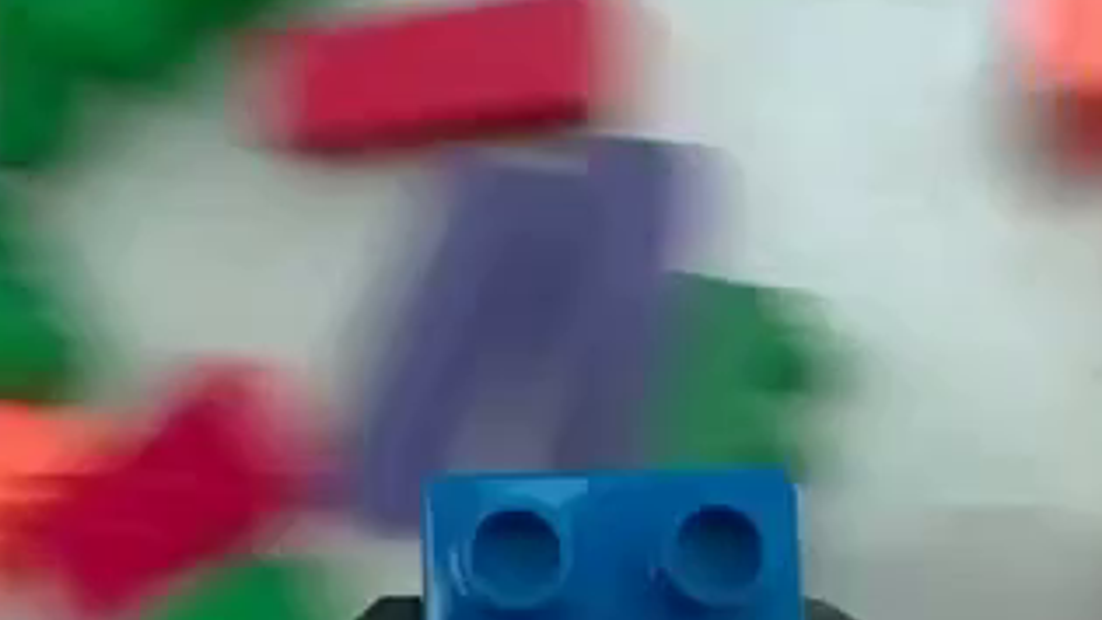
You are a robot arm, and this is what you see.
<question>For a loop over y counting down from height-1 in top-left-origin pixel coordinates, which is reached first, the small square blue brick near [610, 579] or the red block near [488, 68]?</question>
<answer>the small square blue brick</answer>
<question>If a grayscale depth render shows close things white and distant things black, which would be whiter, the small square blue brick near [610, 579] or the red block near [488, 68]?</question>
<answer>the small square blue brick</answer>
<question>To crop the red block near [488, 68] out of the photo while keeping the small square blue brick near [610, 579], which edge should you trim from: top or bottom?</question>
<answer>top</answer>
